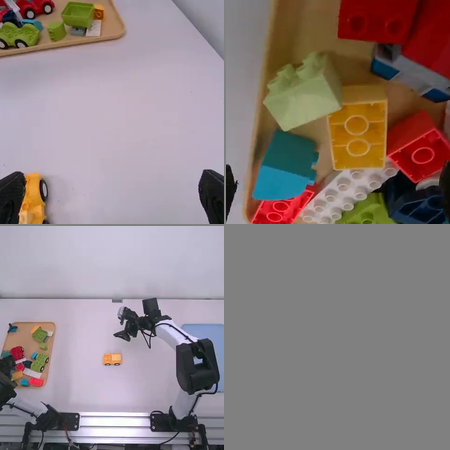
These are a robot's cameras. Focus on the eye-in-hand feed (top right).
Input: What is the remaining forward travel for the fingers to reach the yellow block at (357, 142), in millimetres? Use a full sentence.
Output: Ignoring sideways offset, the yellow block at (357, 142) is ahead of the fingertips along the gripper's axis by 29 millimetres.
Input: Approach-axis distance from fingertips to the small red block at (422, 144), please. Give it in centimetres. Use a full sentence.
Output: The approach depth from the fingertips to the small red block at (422, 144) is about 2.7 centimetres.
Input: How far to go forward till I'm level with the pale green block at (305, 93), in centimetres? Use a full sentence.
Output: In the pointing direction, the distance still to close between the jaws and the pale green block at (305, 93) is 1.8 centimetres.
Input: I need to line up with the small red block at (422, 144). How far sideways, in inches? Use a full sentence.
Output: Taken left-right from the claw, the small red block at (422, 144) is located 1.9 inches right.
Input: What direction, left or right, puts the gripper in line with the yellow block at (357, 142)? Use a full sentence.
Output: Relative to my fingers, the yellow block at (357, 142) is on my right.
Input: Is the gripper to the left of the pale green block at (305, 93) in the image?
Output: Nope
